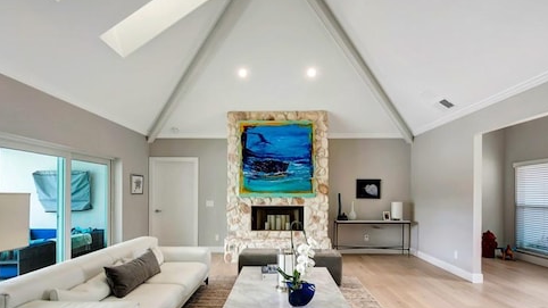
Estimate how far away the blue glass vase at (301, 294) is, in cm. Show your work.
Opposite edges: (288, 293), (314, 293)
Actual size ≈ 22.8 cm
Apparent size = 314 − 288 = 26 px
Focal length ≈ 310 px
Distance from the camera = focal length × actual size ÷ apparent size = 310 × 22.8 ÷ 26 = 271.8 cm
